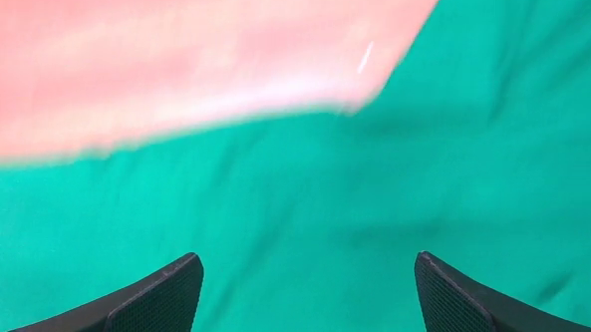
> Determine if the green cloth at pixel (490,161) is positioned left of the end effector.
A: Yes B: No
B
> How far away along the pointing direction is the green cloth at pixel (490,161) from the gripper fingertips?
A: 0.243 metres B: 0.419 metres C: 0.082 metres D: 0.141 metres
C
